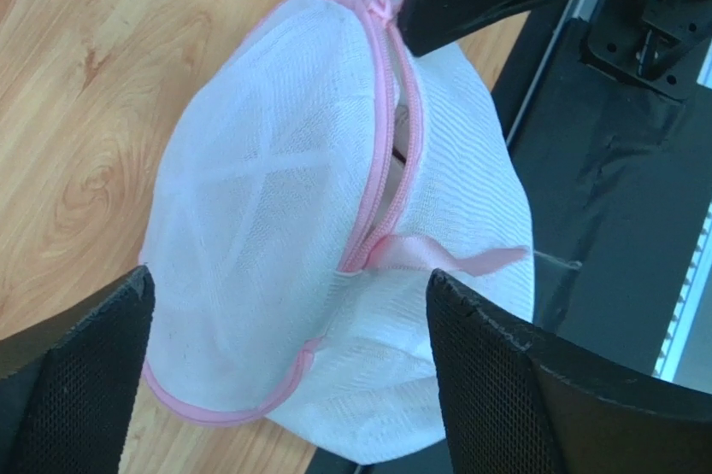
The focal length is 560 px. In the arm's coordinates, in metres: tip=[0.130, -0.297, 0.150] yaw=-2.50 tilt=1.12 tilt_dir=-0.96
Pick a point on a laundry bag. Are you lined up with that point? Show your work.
Laundry bag: pixel (338, 187)
Where the gripper would land if lowered vertically: (285, 287)
Error right in the image ≈ 0.012 m
Error up in the image ≈ 0.025 m
Image right, in the arm's axes = (cos(yaw), sin(yaw)) = (cos(-2.50), sin(-2.50)) = (-0.801, -0.598)
Image up, in the arm's axes = (-sin(yaw), cos(yaw)) = (0.598, -0.801)
Move = error right × image right + error up × image up = 0.012 × (-0.801, -0.598) + 0.025 × (0.598, -0.801) = (0.005, -0.027) m
New position = tip + move = (0.130, -0.297) + (0.005, -0.027) = (0.135, -0.324) m
Distance to move = √(0.005² + (-0.027)²) = 0.027 m
Lined up (within 0.02 m)? 0.027 ≥ 0.02, so no
